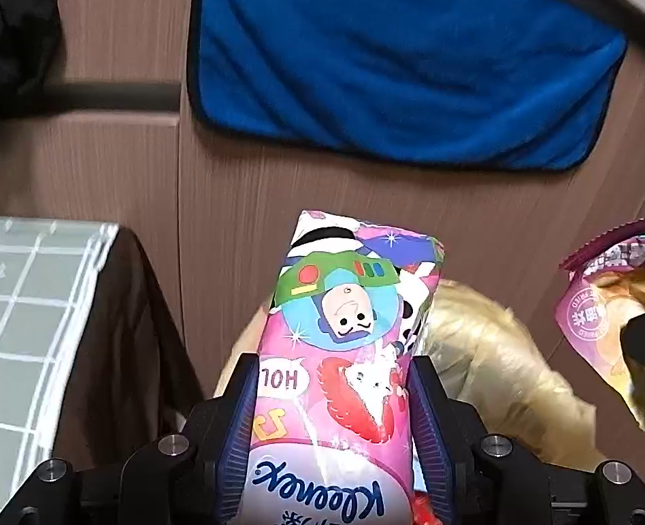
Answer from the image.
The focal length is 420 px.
The z-distance from the camera to point <491, 110> is 29.8 cm.
A string stretched from point <47, 364> to point <579, 273> would measure 27.7 cm.
Looking through the camera, point <129, 329> is about 29.5 cm away.
The real-world distance between point <22, 62> and point <491, 110> is approximately 36.1 cm.
Measured from the camera, point <579, 273> is 13.8 cm away.
The depth of point <22, 62> is 21.7 cm.
From the look of it, point <286, 363> is 10.7 cm from the camera.
The distance between the camera and point <47, 364> comes out to 20.7 cm.
